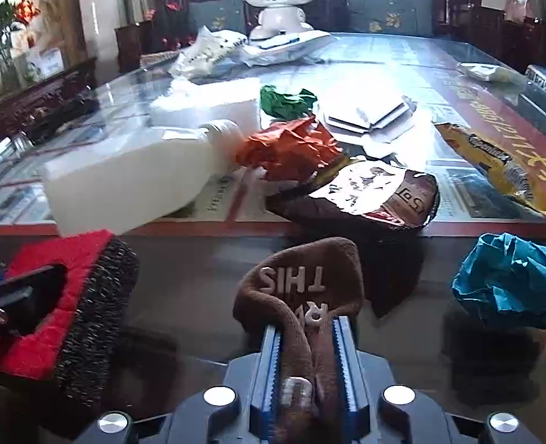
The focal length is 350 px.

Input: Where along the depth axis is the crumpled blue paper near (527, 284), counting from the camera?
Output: About 0.095 m
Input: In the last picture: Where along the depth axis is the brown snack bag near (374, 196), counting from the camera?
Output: About 0.165 m
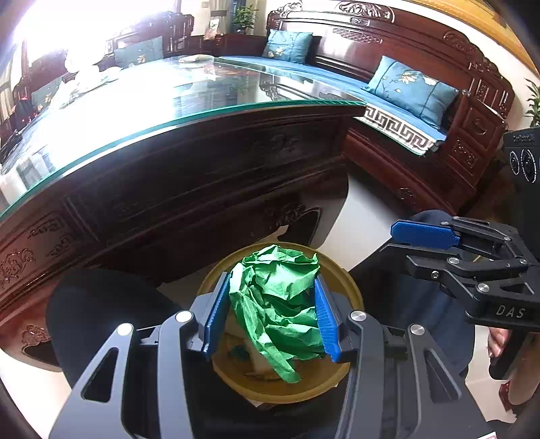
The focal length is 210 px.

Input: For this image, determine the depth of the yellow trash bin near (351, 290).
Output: About 0.329 m
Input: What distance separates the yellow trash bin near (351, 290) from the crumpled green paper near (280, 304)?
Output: About 0.274 m
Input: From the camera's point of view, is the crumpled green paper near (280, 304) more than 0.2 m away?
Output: Nope
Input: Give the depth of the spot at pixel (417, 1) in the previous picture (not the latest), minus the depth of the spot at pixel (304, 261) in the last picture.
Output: 1.518 m
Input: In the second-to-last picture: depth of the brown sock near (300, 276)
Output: About 0.123 m
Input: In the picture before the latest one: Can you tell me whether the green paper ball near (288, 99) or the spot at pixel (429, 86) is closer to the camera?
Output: The green paper ball near (288, 99)
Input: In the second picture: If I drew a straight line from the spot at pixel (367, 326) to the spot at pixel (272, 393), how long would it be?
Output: About 0.278 m
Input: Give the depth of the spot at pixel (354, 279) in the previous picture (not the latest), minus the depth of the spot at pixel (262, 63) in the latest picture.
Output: -0.938 m
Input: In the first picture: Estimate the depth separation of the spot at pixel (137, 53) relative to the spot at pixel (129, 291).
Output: About 1.706 m
